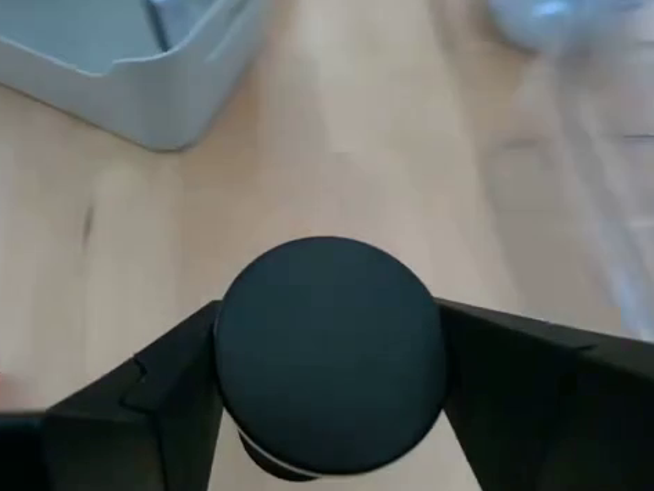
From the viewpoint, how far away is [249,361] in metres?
0.082

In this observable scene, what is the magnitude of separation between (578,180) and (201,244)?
0.240 m

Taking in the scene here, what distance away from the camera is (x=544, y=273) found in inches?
10.58

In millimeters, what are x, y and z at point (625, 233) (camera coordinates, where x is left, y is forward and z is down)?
(-180, 288, -8)

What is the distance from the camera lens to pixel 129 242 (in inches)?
9.49

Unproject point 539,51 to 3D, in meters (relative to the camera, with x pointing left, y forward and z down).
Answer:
(-0.151, 0.333, -0.138)

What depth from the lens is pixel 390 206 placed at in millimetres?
274

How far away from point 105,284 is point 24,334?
0.046 meters

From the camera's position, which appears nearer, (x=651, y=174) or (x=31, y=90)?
(x=31, y=90)

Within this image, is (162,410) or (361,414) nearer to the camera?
(162,410)

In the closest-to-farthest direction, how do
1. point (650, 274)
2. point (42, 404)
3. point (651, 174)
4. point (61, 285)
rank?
point (42, 404) < point (61, 285) < point (650, 274) < point (651, 174)

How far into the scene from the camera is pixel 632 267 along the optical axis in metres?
0.278

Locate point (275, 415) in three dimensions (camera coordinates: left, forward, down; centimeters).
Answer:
(0.9, 7.9, 3.0)

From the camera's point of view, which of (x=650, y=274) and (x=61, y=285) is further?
(x=650, y=274)

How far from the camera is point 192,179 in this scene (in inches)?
10.35

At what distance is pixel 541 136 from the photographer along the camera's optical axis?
0.311 metres

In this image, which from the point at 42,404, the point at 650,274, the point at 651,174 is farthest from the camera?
the point at 651,174

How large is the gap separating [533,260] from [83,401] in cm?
26.2

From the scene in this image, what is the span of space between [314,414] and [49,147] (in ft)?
0.855

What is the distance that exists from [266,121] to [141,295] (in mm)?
134

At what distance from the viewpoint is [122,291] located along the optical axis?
0.230 meters

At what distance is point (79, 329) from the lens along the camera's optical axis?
0.218 meters

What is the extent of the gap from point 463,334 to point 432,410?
0.015 metres
